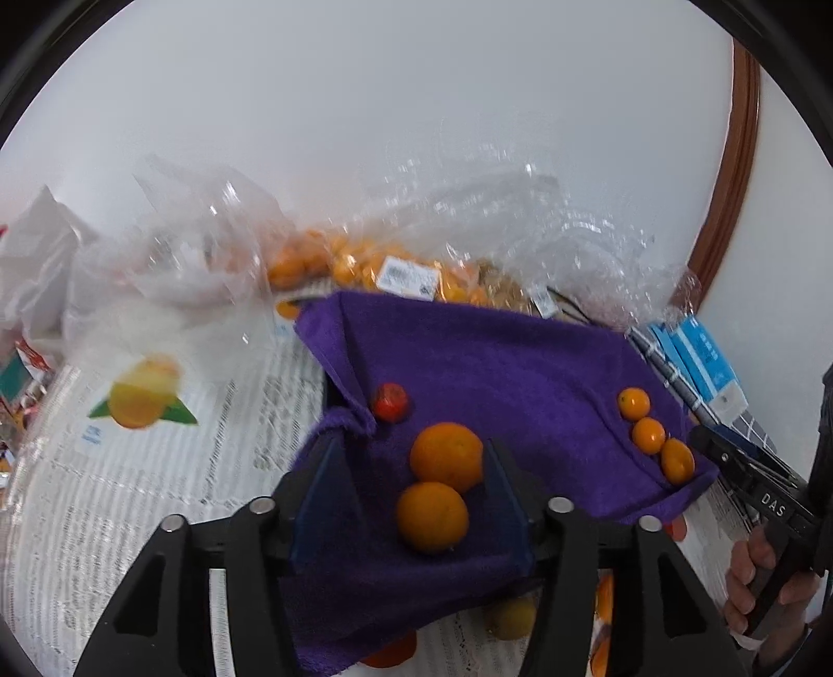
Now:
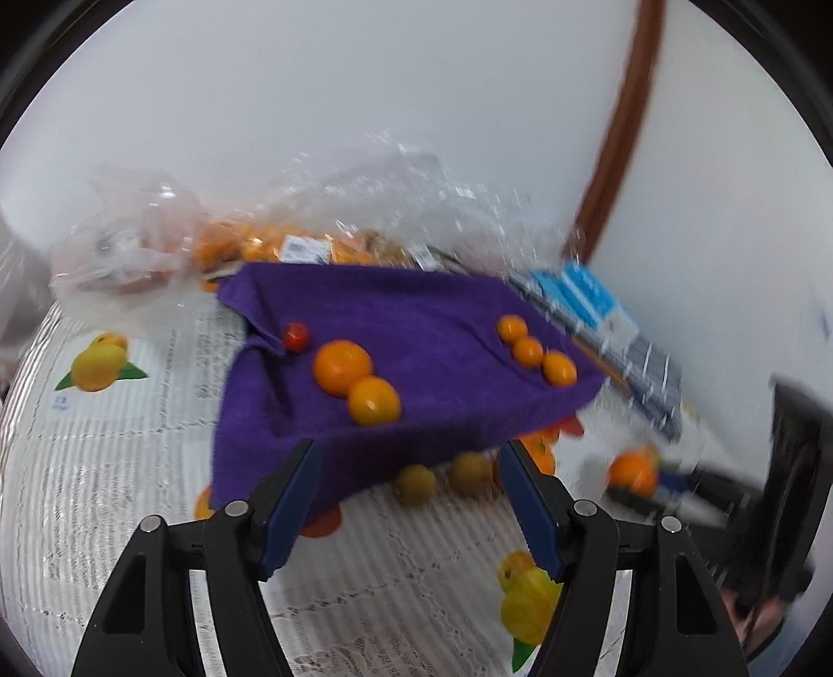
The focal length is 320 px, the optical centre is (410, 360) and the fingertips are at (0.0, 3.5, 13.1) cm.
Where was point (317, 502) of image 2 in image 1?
[390, 627]
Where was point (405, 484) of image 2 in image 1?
[500, 624]
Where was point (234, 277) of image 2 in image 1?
[320, 303]
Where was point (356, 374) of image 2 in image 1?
[465, 474]
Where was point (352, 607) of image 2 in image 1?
out of view
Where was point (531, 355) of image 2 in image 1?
[652, 442]
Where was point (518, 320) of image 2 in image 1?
[642, 394]
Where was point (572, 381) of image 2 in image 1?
[689, 476]
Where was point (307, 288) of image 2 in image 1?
[409, 330]
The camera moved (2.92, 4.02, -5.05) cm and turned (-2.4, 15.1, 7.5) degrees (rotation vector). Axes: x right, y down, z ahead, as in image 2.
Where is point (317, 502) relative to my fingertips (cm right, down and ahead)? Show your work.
Match in image 1: (390, 627)
Lens distortion: too large to triangulate
Estimated depth ≈ 14.9 cm
Right of the camera ≈ -4.8 cm
Down from the camera ≈ 7.3 cm
From the fingertips = (right, down, depth) - fingertips = (-4.8, 7.3, 14.9) - (0.0, 3.5, 13.1) = (-4.8, 3.8, 1.8) cm
Between the fingers? no
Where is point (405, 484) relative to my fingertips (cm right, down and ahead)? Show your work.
Match in image 1: (500, 624)
Lens distortion: too large to triangulate
Estimated depth ≈ 16.5 cm
Right of the camera ≈ -0.3 cm
Down from the camera ≈ 6.7 cm
From the fingertips = (right, down, depth) - fingertips = (-0.3, 6.7, 16.5) - (0.0, 3.5, 13.1) = (-0.3, 3.2, 3.4) cm
Between the fingers? no
